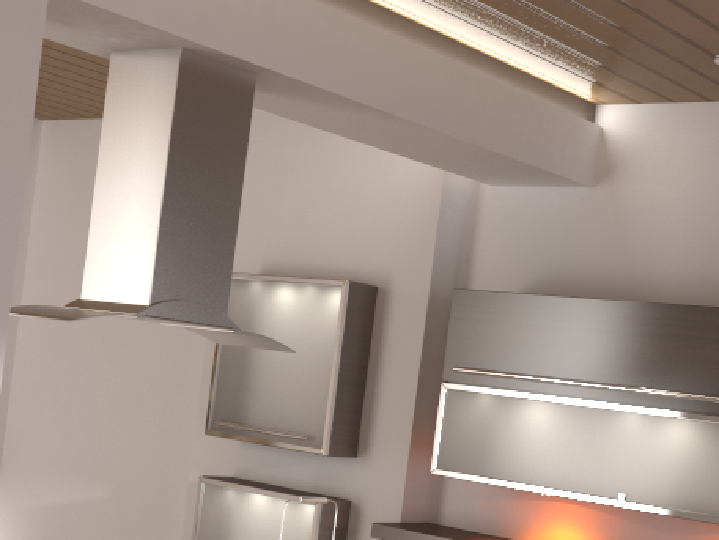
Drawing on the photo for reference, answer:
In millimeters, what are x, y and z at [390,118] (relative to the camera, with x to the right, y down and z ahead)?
(86, -404, 3816)

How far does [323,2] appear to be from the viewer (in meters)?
3.57

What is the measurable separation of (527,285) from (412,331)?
1.38 feet

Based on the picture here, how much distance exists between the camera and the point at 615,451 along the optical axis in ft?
13.1

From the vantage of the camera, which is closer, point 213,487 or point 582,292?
point 582,292

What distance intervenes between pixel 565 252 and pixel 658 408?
31.3 inches

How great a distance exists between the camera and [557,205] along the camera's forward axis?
15.1 feet

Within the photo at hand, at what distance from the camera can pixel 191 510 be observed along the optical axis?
5.32 metres

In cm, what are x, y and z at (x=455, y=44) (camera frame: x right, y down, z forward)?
(27, -63, 399)

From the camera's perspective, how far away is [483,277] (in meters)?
4.77

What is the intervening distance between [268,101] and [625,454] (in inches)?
55.7

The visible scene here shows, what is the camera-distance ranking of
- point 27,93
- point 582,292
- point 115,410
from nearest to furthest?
1. point 27,93
2. point 582,292
3. point 115,410

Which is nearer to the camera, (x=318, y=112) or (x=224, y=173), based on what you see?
(x=224, y=173)

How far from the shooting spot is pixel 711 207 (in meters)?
4.25

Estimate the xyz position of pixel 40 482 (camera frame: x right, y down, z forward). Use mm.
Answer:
(-1408, 938, 6163)

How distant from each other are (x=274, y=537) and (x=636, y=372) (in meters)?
1.51

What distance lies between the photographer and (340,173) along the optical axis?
505 cm

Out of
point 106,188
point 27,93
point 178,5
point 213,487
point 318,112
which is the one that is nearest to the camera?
point 27,93

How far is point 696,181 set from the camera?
4298 millimetres

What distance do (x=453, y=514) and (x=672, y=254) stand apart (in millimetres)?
1162

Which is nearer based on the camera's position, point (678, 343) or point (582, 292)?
point (678, 343)

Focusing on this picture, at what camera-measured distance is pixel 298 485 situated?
498cm

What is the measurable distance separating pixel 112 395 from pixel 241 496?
1.20m
